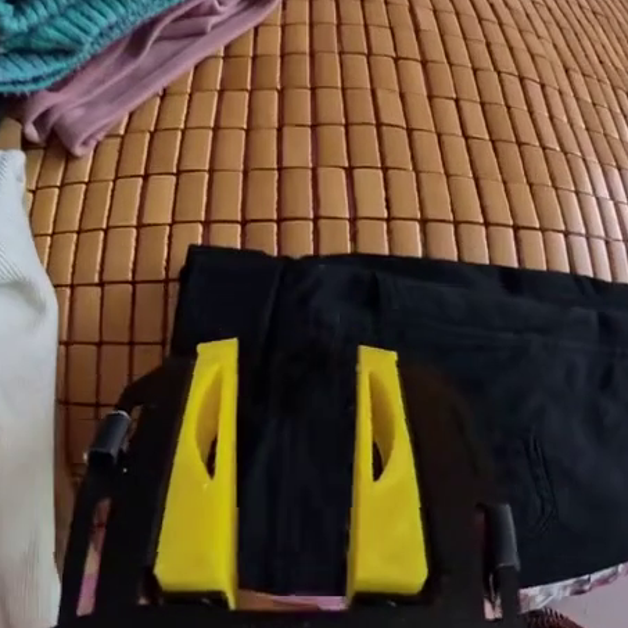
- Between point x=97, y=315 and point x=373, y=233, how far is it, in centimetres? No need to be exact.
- ~24 cm
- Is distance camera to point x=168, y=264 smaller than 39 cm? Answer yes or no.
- yes
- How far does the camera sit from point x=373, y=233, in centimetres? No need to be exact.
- ~32 cm
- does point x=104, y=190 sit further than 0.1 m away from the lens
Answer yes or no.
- yes
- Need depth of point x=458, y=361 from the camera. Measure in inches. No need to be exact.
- ~11 in
